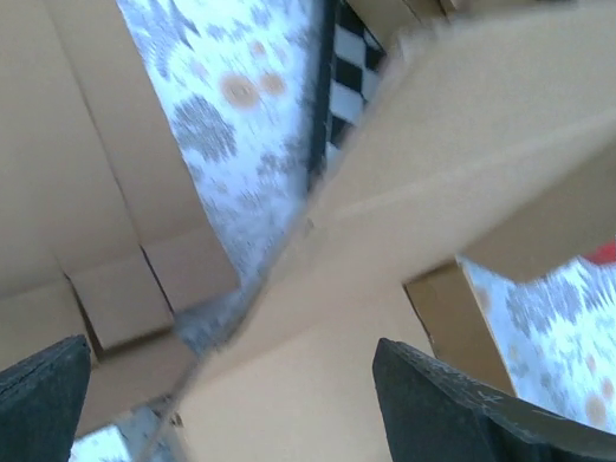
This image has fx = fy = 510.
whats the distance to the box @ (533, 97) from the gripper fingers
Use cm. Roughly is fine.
approximately 13 cm
